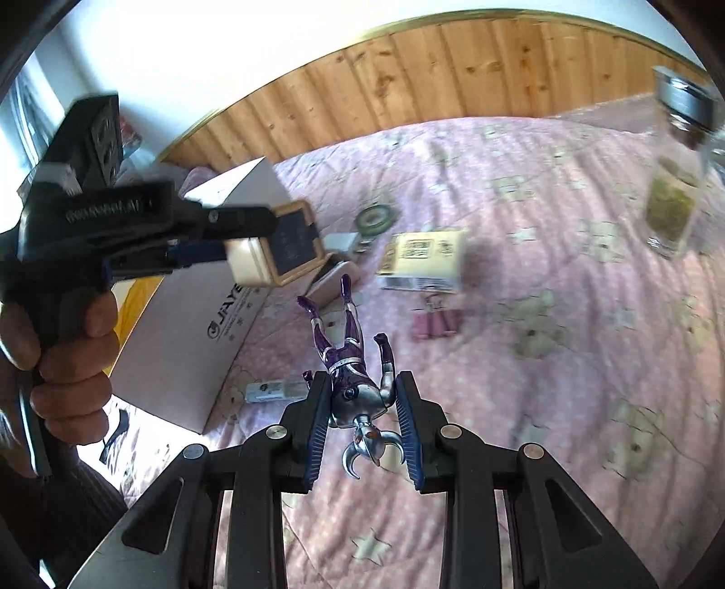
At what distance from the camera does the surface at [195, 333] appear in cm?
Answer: 23.4 centimetres
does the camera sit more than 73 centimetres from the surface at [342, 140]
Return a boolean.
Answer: False
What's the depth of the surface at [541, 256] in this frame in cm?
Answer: 21.4 centimetres
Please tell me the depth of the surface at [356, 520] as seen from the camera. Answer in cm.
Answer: 15.2 centimetres
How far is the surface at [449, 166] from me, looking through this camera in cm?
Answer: 34.7 centimetres
